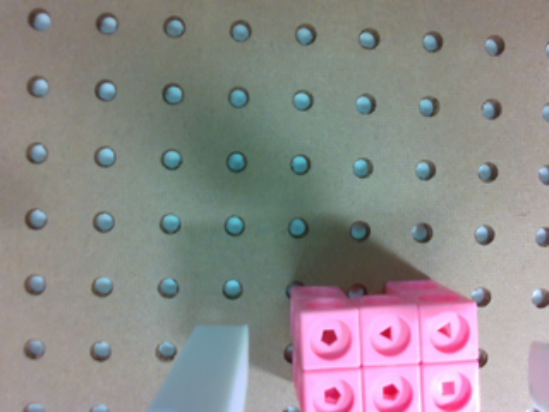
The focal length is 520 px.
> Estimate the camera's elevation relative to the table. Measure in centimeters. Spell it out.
Twenty centimetres
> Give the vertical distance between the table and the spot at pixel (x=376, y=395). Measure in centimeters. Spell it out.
Three centimetres
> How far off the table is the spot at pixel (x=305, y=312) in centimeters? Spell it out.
Three centimetres
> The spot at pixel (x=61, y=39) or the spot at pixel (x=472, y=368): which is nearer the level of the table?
The spot at pixel (x=61, y=39)
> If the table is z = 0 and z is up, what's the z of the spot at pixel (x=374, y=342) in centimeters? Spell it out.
Three centimetres
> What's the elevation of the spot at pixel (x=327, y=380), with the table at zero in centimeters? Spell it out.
Three centimetres
